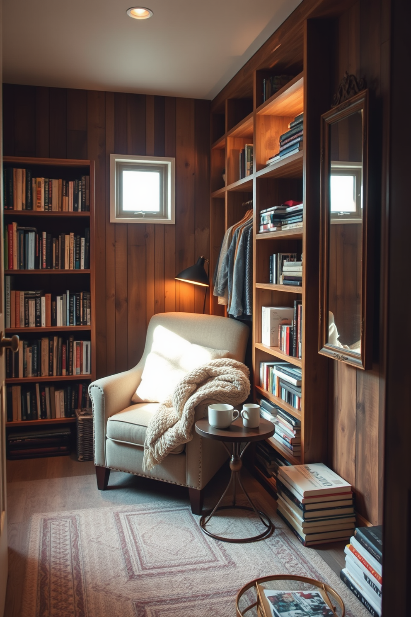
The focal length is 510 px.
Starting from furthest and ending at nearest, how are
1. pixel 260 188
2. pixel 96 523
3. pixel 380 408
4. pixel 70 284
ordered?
1. pixel 70 284
2. pixel 260 188
3. pixel 96 523
4. pixel 380 408

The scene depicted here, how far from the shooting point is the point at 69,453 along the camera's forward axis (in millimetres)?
3404

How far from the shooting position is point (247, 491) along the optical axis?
2777 millimetres

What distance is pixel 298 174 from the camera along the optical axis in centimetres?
286

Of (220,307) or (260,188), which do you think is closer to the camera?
(260,188)

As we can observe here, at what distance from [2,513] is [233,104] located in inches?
114

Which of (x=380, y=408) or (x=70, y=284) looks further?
(x=70, y=284)

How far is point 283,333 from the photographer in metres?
2.73

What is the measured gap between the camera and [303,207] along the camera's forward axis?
239 cm

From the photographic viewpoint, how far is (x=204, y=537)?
231 cm

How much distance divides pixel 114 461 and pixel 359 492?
1.28 meters

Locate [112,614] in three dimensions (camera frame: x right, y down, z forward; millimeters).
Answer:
(-325, 1074, 1781)

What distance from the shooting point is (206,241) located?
12.8 feet

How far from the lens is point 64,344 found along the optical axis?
11.3 feet

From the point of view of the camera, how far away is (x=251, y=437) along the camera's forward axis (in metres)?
2.26

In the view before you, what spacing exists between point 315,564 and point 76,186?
2.63m

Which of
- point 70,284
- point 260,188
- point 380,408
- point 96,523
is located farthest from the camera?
point 70,284

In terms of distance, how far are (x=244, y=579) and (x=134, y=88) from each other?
313 cm

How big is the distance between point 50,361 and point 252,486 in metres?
1.55

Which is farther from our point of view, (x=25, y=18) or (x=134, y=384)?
(x=134, y=384)

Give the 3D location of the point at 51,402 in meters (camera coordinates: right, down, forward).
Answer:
(-1.04, 0.63, 3.42)

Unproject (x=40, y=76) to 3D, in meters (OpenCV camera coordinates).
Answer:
(-1.09, -1.52, 3.34)

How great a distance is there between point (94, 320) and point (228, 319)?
92 centimetres
